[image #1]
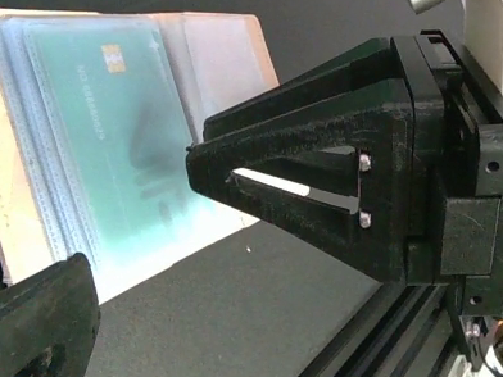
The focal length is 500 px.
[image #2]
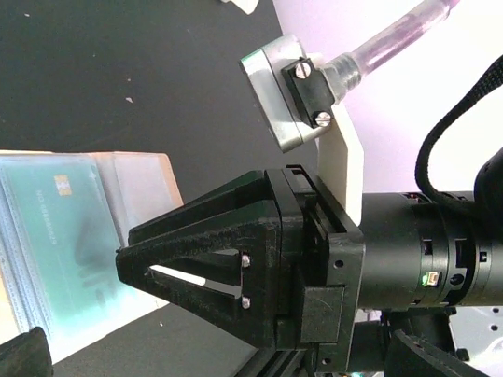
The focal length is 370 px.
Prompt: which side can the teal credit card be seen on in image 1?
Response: left

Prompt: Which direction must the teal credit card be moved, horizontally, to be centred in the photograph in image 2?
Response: right

